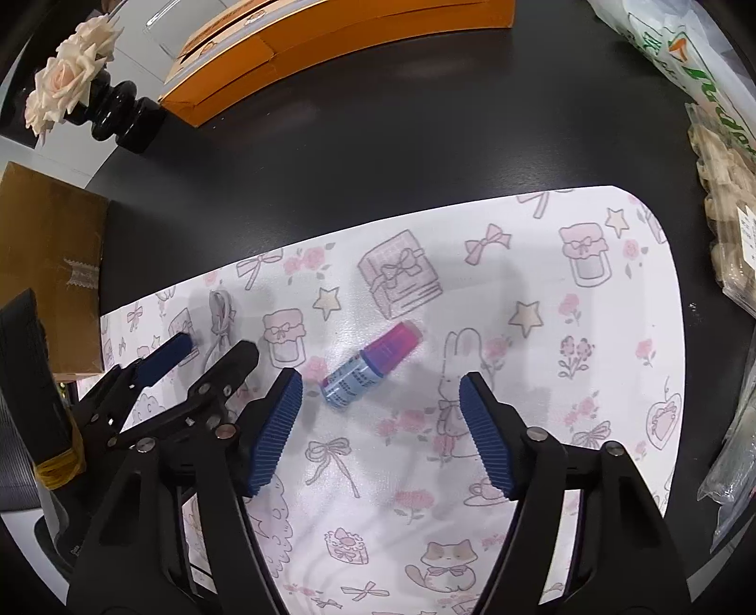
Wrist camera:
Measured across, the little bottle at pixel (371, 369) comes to 0.7 inches.
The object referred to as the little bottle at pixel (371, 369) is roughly 2.3 inches long.
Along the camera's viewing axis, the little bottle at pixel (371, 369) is 5.6 inches out.
